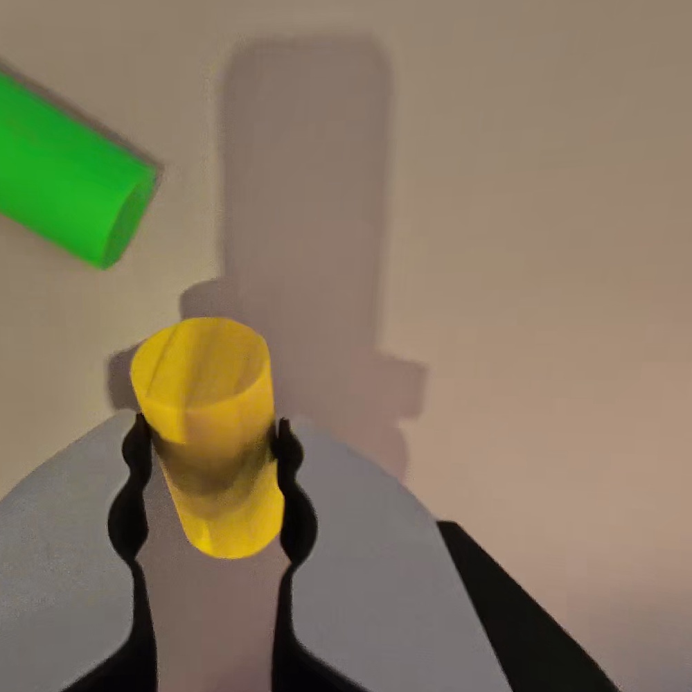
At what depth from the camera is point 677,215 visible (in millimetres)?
203

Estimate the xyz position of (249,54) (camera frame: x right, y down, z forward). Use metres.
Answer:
(-0.030, -0.080, 0.174)

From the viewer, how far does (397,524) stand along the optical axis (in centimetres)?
9.4

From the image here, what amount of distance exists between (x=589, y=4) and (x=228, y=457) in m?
0.160

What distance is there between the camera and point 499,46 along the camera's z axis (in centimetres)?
18.7

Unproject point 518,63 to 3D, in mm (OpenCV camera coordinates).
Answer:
(43, -75, 189)

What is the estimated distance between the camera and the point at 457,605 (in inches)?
3.10

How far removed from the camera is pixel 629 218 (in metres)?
0.200

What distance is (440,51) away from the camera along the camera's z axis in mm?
184

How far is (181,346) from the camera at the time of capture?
11.8 cm

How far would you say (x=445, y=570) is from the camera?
0.279ft

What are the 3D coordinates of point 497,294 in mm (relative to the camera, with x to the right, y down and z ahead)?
(43, -13, 195)

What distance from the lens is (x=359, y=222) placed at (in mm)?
184
